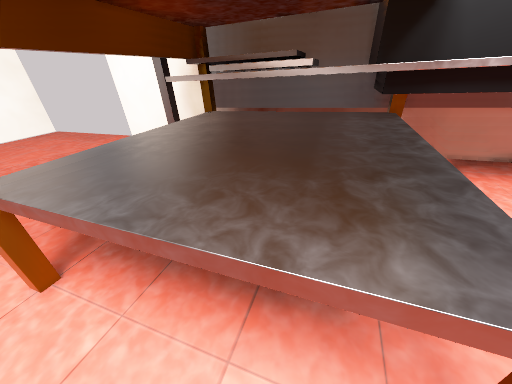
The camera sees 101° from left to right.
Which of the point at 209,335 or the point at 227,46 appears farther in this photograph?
the point at 227,46

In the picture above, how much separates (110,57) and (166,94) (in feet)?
4.277

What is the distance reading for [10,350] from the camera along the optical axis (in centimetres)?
52.3

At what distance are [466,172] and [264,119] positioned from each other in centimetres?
123.5

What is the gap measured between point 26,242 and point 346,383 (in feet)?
2.981

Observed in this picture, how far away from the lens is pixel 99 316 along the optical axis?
0.588 metres

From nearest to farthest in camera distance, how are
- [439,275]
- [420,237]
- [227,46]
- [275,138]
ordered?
1. [439,275]
2. [420,237]
3. [275,138]
4. [227,46]

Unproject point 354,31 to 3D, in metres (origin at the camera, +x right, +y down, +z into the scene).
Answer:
(0.540, -0.880, 1.156)

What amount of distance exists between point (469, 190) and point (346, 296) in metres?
0.355

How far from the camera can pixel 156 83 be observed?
6.342ft

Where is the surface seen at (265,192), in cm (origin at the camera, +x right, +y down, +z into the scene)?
(1.9, 0.1, 42.3)

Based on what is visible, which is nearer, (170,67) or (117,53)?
(117,53)

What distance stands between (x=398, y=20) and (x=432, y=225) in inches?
35.25

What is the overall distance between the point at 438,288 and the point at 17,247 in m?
0.947

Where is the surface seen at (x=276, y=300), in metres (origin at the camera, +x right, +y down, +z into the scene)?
(0.059, 0.311, 0.603)

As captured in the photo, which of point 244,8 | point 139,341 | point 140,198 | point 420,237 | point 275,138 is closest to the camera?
point 420,237

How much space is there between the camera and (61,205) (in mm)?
417

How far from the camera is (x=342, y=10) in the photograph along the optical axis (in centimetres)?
113.3

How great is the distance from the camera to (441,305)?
0.684 ft

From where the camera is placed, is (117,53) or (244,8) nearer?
(117,53)

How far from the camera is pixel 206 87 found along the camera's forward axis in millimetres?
1350

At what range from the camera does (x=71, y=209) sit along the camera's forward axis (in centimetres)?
40.2

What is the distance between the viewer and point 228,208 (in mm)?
378
